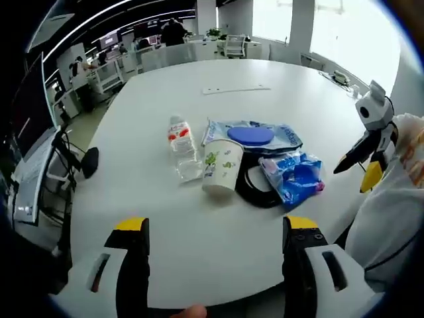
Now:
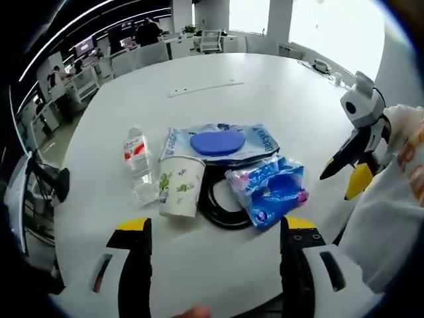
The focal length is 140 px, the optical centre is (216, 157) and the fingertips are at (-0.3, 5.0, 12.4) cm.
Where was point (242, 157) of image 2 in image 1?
[272, 147]
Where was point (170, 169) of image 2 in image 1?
[217, 149]
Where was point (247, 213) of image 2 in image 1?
[277, 192]
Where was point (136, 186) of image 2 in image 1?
[181, 163]
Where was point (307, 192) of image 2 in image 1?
[323, 183]
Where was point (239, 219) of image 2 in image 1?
[268, 199]
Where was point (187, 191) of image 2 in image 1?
[231, 167]
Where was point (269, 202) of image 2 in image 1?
[293, 185]
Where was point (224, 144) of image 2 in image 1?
[258, 136]
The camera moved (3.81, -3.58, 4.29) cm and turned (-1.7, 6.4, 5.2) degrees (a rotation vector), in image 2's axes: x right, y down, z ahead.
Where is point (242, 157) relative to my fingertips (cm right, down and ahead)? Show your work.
Same point in image 1: (272, 147)
Lens distortion: small
Without the rotation = (272, 147) rotated by (1.7, -6.4, -5.2) degrees = (253, 139)
Shift in y = 139 − 157 = -18 px
Pixels from centre = 139 − 157 = -18 px
Depth = (focal length × move down − pixels from centre × move ahead) / shift = (140 × (-3.58) − (-18) × 4.29) / (-18) = (-501.2 − (-77.22)) / (-18) = -423.98 / (-18) = 23.6 cm
Right of the camera = (x − centre x) × depth / focal length = (242 − 216) × 23.6 / 140 = 4.4 cm
Down from the camera = (y − centre y) × depth / focal length = (157 − 157) × 23.6 / 140 = 0.0 cm
Offset = (right, down, depth) − fingertips = (4.4, 0.0, 23.6) − (-0.3, 5.0, 12.4) = (4.7, -5.0, 11.2) cm
Would closing now pinch that exact spot? no
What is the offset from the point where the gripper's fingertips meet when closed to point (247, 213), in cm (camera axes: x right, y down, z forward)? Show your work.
Same point in image 1: (277, 192)
Lens distortion: small
Without the rotation = (277, 192) rotated by (1.7, -6.4, -5.2) degrees = (261, 182)
Shift in y = 182 − 213 = -31 px
Pixels from centre = 182 − 157 = 25 px
Depth = (focal length × move down − pixels from centre × move ahead) / shift = (140 × (-3.58) − 25 × 4.29) / (-31) = (-501.2 − 107.25) / (-31) = -608.45 / (-31) = 19.6 cm
Right of the camera ≈ 4.7 cm
Down from the camera ≈ 8.5 cm
Offset = (right, down, depth) − fingertips = (4.7, 8.5, 19.6) − (-0.3, 5.0, 12.4) = (5.0, 3.5, 7.2) cm
Would closing now pinch that exact spot? no
